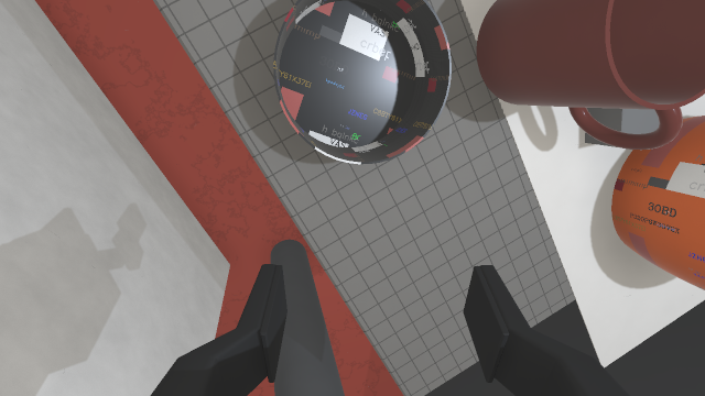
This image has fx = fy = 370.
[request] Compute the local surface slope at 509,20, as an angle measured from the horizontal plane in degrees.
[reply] 89 deg
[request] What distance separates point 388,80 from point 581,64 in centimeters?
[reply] 11cm
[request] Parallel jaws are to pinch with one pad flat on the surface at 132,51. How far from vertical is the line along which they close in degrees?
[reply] 0 deg
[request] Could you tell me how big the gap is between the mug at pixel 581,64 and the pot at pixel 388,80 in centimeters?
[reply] 4cm
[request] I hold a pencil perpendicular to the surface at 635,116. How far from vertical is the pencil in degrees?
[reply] 0 deg
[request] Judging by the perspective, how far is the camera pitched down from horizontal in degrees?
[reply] 70 deg
